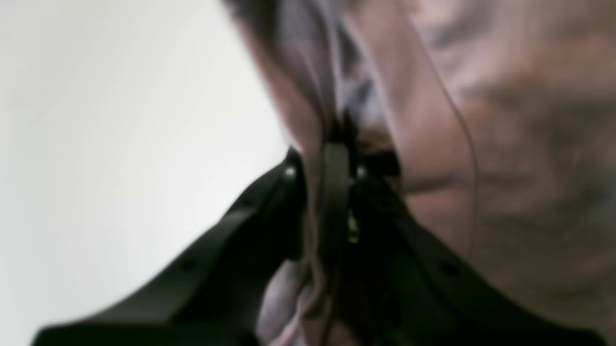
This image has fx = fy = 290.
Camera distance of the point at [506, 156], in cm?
Around 10.9 cm
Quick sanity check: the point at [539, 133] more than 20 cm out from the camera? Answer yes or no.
No
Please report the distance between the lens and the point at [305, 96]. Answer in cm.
Around 11.8 cm
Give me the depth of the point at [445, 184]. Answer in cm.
Around 11.3 cm
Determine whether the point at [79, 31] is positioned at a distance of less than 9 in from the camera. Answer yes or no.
Yes
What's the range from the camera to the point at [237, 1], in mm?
Around 128 mm
